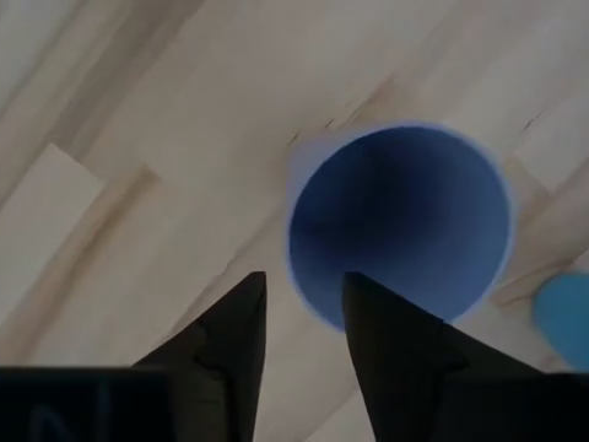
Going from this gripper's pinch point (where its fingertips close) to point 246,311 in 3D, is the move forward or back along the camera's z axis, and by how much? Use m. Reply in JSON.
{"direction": "back", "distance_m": 0.031}

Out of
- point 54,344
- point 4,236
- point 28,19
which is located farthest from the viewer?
point 54,344

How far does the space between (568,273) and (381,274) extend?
0.183 m

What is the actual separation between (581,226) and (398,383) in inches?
10.85

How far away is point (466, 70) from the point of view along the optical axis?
0.247 metres

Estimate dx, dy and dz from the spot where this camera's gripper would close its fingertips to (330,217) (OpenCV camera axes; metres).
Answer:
(0.020, -0.022, 0.150)

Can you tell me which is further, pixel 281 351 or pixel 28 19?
pixel 281 351

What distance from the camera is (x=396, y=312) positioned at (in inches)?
3.13

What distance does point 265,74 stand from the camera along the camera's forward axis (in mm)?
237

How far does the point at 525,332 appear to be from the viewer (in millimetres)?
301

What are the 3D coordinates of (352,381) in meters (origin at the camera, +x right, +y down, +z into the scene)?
(0.043, 0.120, 0.298)

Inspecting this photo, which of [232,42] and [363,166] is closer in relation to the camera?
[232,42]

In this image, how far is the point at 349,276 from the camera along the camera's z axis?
102 millimetres

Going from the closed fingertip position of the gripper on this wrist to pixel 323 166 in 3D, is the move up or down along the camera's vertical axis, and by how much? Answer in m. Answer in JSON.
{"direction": "up", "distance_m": 0.054}

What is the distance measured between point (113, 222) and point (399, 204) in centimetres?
17.8

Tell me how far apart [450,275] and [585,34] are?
0.199 metres

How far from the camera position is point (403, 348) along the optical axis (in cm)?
7.0

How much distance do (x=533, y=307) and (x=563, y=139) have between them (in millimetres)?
118

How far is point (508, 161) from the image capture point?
265 millimetres

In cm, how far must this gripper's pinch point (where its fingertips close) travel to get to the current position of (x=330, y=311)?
3.6

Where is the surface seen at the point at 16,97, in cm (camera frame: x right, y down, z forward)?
(-16.6, -7.4, 22.6)

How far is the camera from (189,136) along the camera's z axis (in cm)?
24.2

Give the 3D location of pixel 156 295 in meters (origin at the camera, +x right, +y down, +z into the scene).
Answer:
(-0.095, 0.051, 0.266)

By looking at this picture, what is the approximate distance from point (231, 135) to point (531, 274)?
0.229 m

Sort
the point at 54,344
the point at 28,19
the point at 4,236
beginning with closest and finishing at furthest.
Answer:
the point at 28,19
the point at 4,236
the point at 54,344

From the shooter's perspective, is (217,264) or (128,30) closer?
(128,30)

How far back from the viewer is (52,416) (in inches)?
1.33
